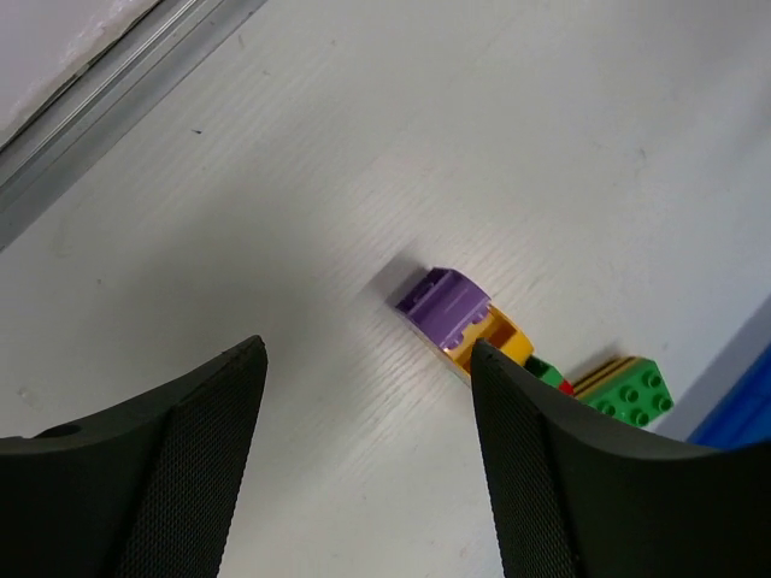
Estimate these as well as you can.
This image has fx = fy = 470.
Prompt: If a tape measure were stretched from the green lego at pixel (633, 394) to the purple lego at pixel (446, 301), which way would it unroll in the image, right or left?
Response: left

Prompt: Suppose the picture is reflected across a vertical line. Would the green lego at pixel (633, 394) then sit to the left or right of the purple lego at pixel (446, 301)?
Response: left

